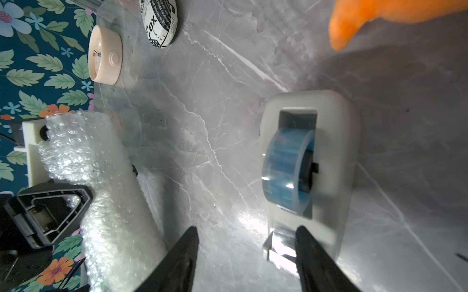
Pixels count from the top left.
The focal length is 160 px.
- What is the fingertip distance to the bubble wrap at pixel <114, 202>? (Unit: cm)
- ~18.3 centimeters
- Find the gripper-frame vertical offset from the pointing axis to the tape dispenser at pixel <329, 162>. (Unit: cm)
- 4.0 centimeters up
- What forward advance puts the fingertips level with the tape dispenser at pixel <329, 162>? (Unit: cm)
- ~1.2 centimeters
- Compute the lateral displacement of the tape dispenser at pixel <329, 162> from the center of the fingertips. (Unit: cm)
- 4.7 centimeters right
